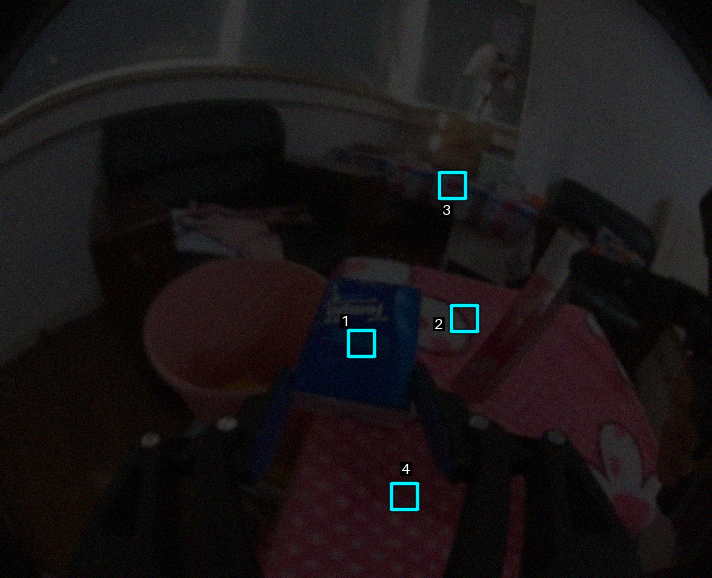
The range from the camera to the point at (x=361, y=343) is 4.8 in.
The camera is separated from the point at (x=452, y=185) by 48.4 in.
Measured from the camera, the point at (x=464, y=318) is 14.5 in away.
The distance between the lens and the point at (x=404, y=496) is 6.7 in.
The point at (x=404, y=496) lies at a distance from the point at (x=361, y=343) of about 5.7 in.
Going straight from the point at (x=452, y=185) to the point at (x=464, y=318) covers 43.6 in.
